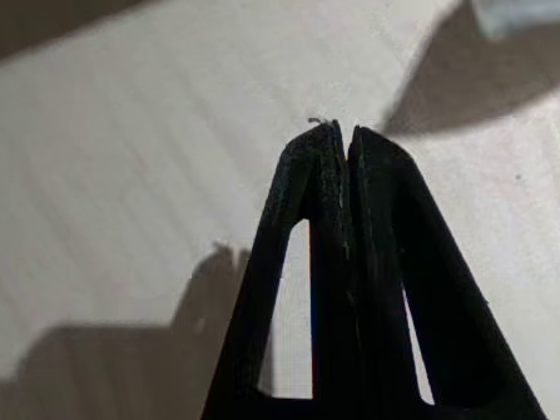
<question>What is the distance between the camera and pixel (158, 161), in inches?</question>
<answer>About 8.8 in</answer>
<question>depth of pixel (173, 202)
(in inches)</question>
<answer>About 8.7 in</answer>
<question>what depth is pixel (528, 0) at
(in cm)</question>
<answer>About 17.0 cm</answer>
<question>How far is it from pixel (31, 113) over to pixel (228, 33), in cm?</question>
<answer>About 5.9 cm</answer>
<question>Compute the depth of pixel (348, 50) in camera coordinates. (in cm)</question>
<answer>About 23.4 cm</answer>
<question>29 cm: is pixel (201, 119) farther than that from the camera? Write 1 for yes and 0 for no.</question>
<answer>0</answer>
